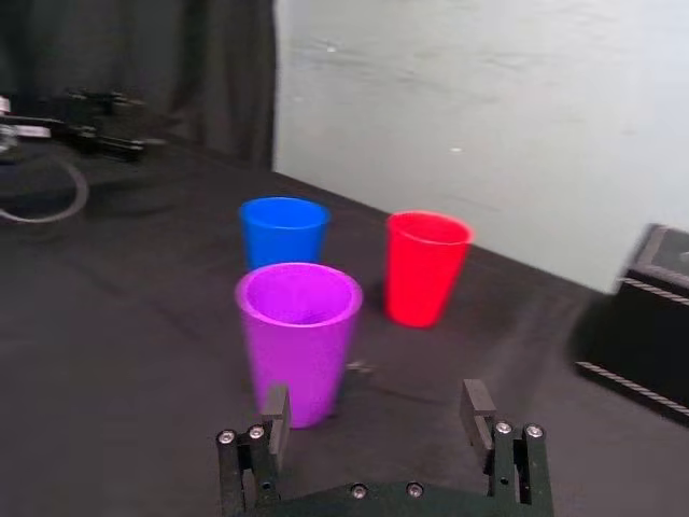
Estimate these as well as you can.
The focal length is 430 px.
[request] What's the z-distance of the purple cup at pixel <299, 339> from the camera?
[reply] ~20.5 centimetres
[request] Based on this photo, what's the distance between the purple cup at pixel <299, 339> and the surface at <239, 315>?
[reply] ~14.9 centimetres
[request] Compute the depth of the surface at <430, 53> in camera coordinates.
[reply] ~76.2 centimetres
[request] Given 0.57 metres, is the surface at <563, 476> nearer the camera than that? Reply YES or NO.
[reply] YES
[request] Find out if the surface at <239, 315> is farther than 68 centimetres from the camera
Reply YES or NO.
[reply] NO
